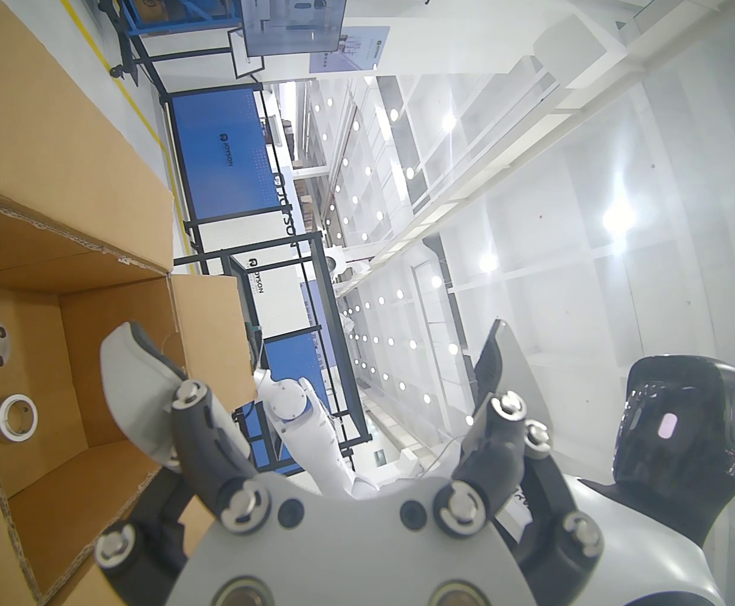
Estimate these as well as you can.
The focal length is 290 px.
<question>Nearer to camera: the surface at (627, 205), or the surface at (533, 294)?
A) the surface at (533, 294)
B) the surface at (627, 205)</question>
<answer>B</answer>
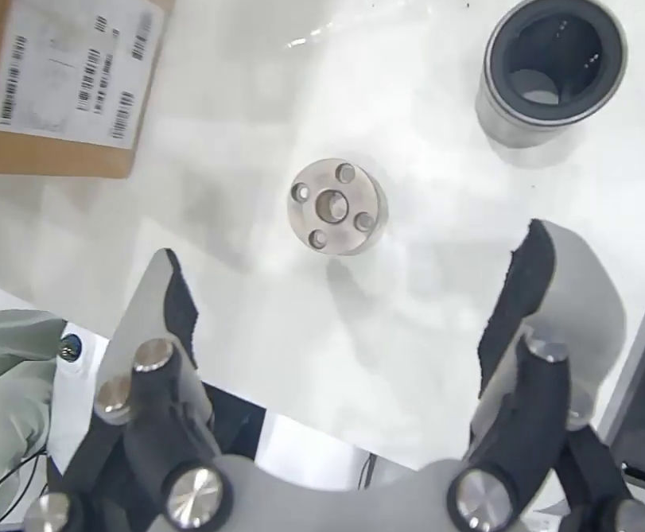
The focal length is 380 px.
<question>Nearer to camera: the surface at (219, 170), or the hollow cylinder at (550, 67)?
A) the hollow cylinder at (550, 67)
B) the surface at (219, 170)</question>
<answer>A</answer>
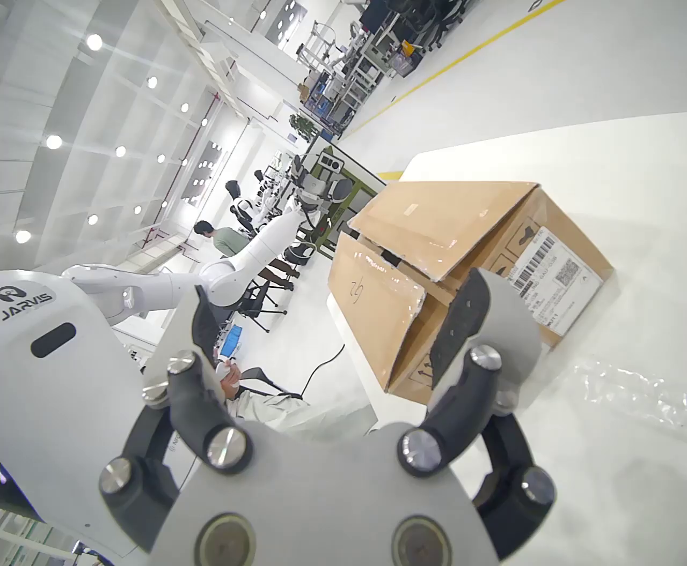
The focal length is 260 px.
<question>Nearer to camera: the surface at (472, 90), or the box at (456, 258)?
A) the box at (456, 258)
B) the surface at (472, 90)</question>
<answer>A</answer>
